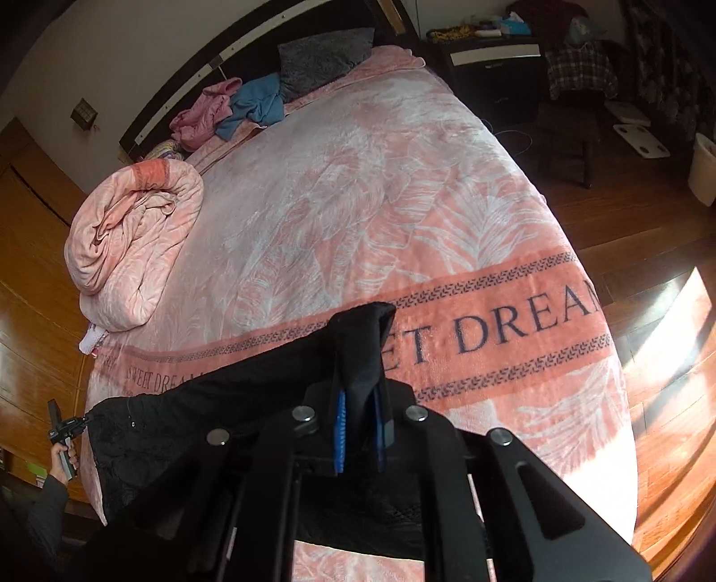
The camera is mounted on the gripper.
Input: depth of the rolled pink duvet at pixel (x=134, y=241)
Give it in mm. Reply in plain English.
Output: Along the camera's viewing axis, the rolled pink duvet at pixel (x=134, y=241) is 603 millimeters out.
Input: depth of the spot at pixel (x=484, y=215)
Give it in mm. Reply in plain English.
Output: Along the camera's viewing axis, the spot at pixel (x=484, y=215) is 328 millimeters out.
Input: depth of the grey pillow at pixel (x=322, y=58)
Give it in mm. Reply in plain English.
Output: Along the camera's viewing axis, the grey pillow at pixel (x=322, y=58) is 848 millimeters out.
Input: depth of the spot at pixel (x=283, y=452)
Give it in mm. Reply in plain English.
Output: Along the camera's viewing axis, the spot at pixel (x=283, y=452) is 62 millimeters out.
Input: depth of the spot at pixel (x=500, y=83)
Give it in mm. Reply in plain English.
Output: Along the camera's viewing axis, the spot at pixel (x=500, y=83) is 831 millimeters out.
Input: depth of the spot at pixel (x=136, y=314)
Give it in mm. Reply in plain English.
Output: Along the camera's viewing axis, the spot at pixel (x=136, y=314) is 578 millimeters out.
